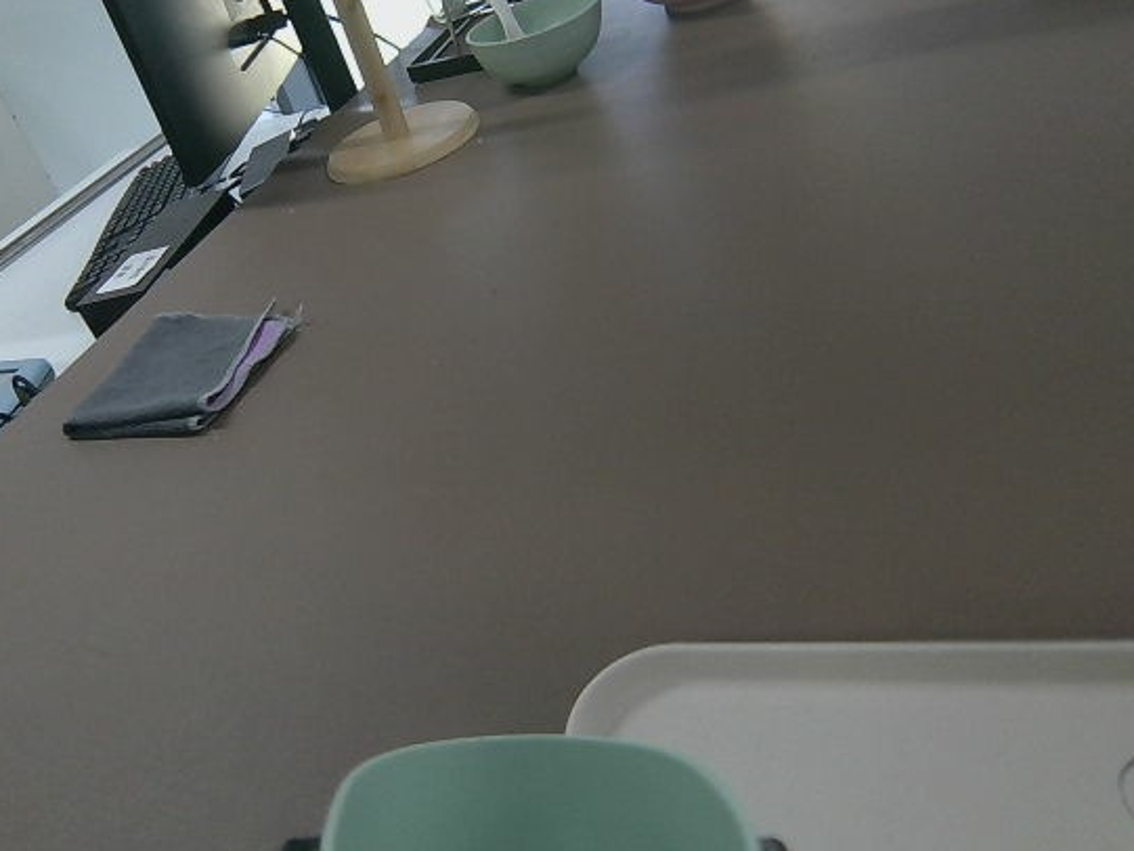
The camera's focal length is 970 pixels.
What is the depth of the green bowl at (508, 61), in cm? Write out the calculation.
Real size ≈ 12.1 cm
Edges: (482, 67), (601, 15)
Apparent size = sqrt((601 - 482)^2 + (67 - 15)^2) = 130 px
Depth = focal length * real size / apparent size = 970 * 12.1 / 130 = 90.3 cm
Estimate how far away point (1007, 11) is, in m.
0.735
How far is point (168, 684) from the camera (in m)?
0.425
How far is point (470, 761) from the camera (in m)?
0.178
